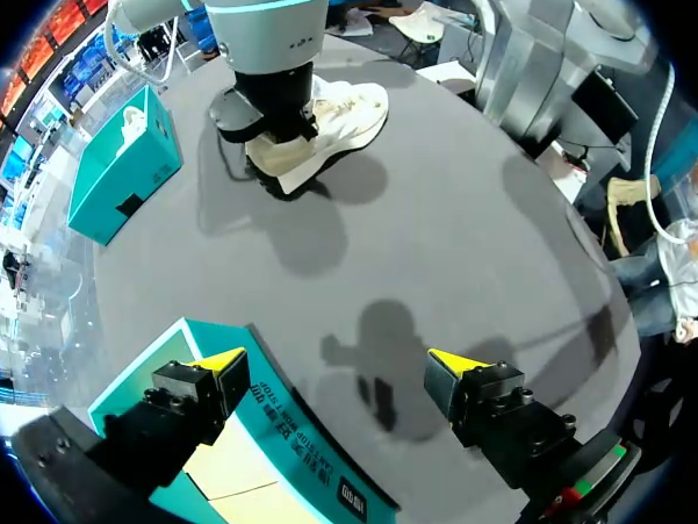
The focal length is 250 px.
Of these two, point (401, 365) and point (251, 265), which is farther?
point (251, 265)

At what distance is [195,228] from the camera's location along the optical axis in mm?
375

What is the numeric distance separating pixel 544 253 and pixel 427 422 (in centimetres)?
32.6

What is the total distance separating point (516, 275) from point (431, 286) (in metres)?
0.146

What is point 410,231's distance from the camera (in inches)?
13.62

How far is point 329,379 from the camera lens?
0.294 metres

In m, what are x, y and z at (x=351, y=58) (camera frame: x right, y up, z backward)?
(0.007, 0.563, -0.507)

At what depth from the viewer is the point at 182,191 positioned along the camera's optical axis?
15.90 inches

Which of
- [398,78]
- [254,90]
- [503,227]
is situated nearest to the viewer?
[254,90]

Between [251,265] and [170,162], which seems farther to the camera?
[170,162]

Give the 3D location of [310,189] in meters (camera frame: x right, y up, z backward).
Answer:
(-0.061, 0.115, -0.377)

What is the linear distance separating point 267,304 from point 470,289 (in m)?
0.287

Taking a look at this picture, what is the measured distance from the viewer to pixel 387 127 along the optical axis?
41.1 centimetres

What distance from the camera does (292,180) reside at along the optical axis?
1.194 ft

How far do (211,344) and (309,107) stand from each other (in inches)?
11.48

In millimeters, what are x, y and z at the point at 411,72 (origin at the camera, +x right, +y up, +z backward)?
(160, 482, -473)

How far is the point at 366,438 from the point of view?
0.265 meters

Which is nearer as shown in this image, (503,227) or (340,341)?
(340,341)

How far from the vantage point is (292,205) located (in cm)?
37.2

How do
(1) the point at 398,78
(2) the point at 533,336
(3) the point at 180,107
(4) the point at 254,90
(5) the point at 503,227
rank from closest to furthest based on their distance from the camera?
(4) the point at 254,90
(2) the point at 533,336
(5) the point at 503,227
(1) the point at 398,78
(3) the point at 180,107

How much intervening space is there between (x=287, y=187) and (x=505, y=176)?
1.274 feet

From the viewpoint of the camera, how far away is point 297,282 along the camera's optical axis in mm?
334

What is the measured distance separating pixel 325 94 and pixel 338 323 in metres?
0.322
